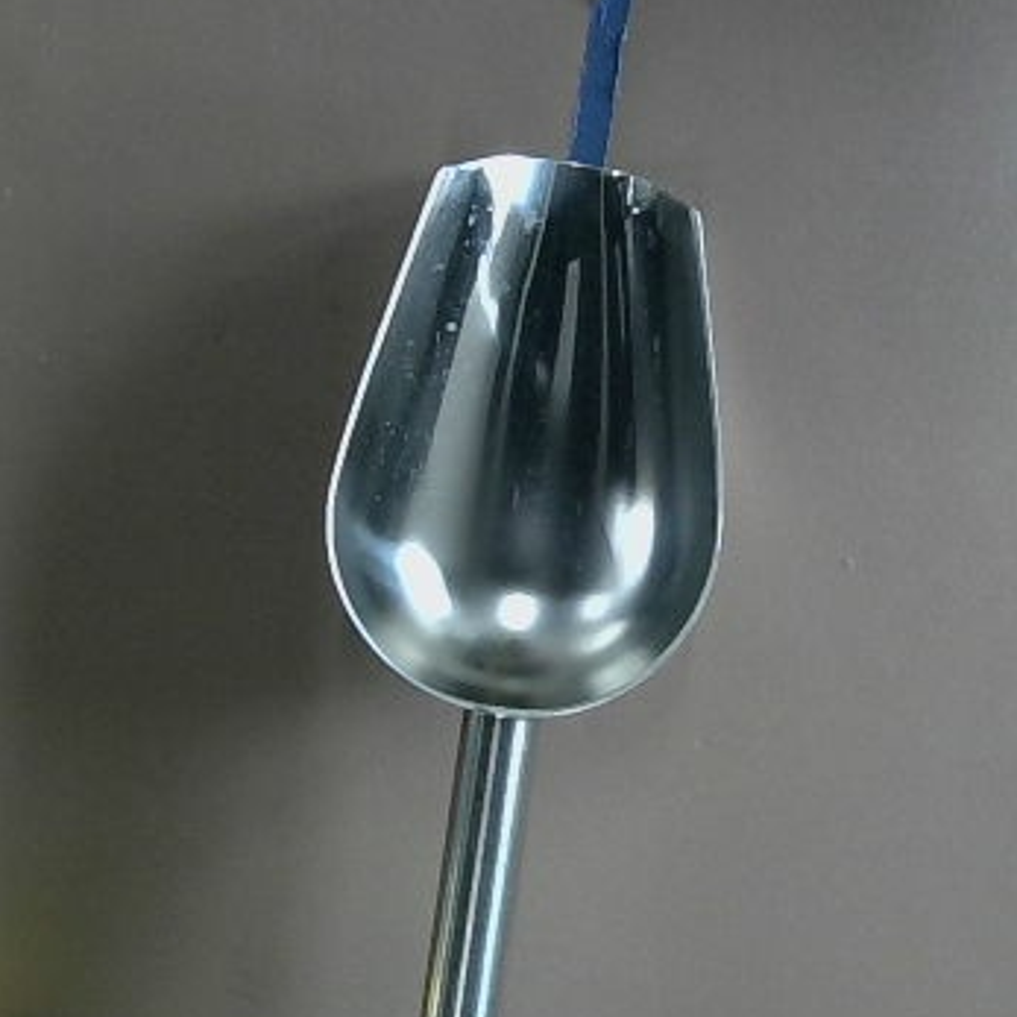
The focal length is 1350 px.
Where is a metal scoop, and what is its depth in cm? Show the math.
Position in the image: (526, 508)
Edges: (359, 630), (687, 630)
Size in pixels = 687 − 359 = 328 px
Physical size ≈ 8.2 cm
Distance = focal length × physical size ÷ size in pixels = 1350 × 8.2 ÷ 328 = 33.7 cm
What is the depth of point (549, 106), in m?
0.376
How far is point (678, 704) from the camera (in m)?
0.382
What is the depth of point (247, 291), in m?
0.378
